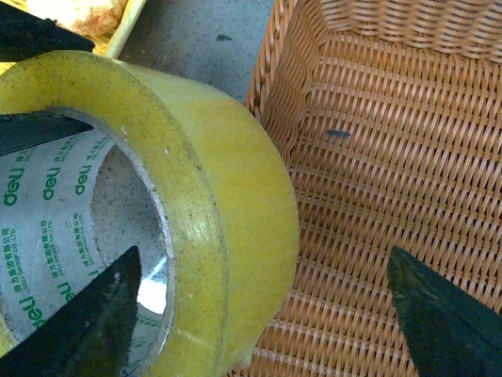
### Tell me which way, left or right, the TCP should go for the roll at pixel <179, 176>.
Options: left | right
left

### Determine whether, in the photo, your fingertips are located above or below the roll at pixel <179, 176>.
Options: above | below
below

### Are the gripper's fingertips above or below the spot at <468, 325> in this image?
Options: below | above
above

